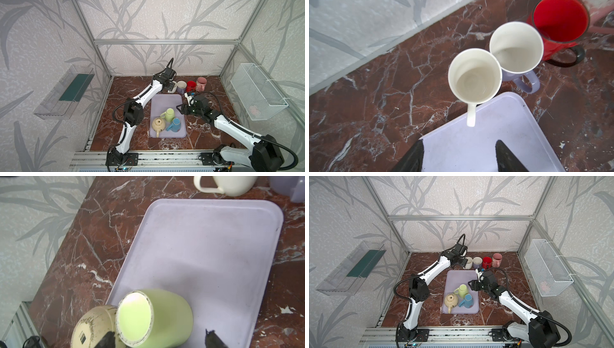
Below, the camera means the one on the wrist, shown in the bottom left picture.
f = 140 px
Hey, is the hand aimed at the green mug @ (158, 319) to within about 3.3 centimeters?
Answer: no
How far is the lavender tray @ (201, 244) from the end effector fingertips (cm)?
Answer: roughly 20 centimeters
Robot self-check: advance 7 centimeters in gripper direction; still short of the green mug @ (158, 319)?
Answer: no
